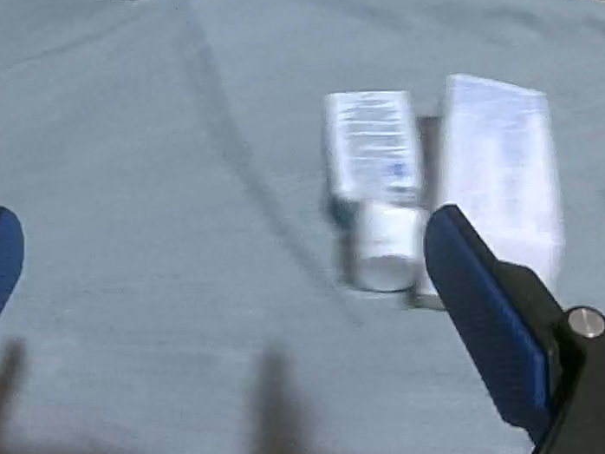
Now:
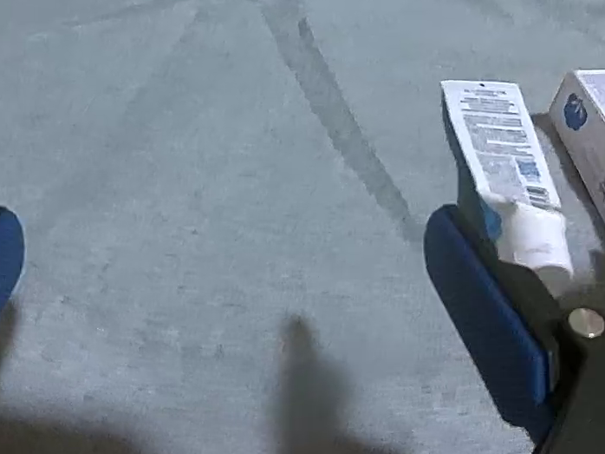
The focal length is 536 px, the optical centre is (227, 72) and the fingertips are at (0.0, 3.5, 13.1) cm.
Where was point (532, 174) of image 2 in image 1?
[399, 174]
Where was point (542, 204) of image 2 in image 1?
[400, 201]
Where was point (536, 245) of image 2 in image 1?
[378, 238]
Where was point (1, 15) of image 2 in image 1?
out of view
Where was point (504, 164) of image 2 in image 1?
[372, 167]
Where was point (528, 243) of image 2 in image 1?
[371, 237]
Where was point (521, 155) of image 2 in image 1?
[393, 158]
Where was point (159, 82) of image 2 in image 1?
[84, 111]
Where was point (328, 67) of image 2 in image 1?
[225, 89]
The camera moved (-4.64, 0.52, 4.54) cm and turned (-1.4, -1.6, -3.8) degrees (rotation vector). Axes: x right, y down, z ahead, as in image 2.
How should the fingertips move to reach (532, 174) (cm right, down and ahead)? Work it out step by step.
Match in image 1: (399, 174)
Lens distortion: too large to triangulate
Depth ≈ 20.9 cm
Right of the camera ≈ 13.7 cm
Down from the camera ≈ 4.5 cm
From the fingertips = (right, down, depth) − fingertips = (13.7, 4.5, 20.9) − (0.0, 3.5, 13.1) = (13.7, 1.0, 7.8) cm
If I closed now, would that point be between the fingertips? no
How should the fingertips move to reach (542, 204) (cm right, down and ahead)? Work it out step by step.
Match in image 1: (400, 201)
Lens distortion: too large to triangulate
Depth ≈ 19.3 cm
Right of the camera ≈ 13.3 cm
Down from the camera ≈ 5.6 cm
From the fingertips = (right, down, depth) − fingertips = (13.3, 5.6, 19.3) − (0.0, 3.5, 13.1) = (13.3, 2.1, 6.2) cm
If I closed now, would that point be between the fingertips? no
